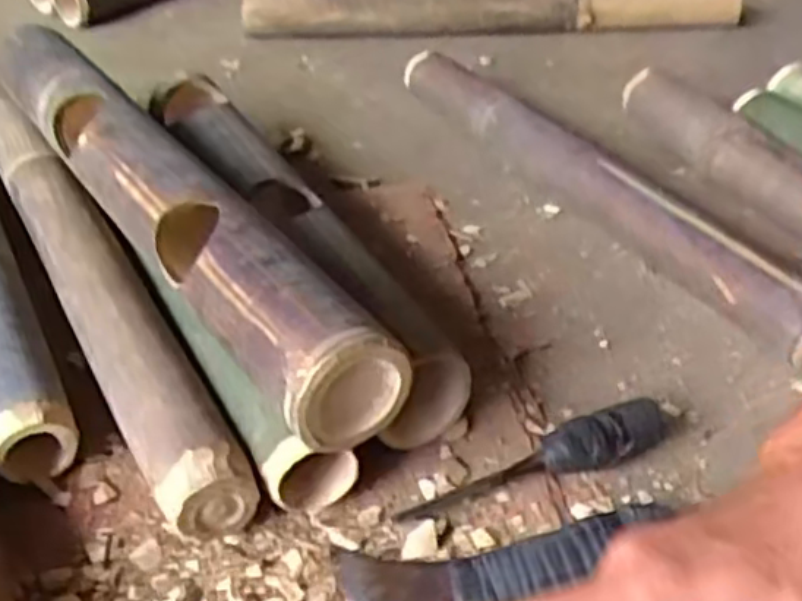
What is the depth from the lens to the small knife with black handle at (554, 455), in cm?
61.5
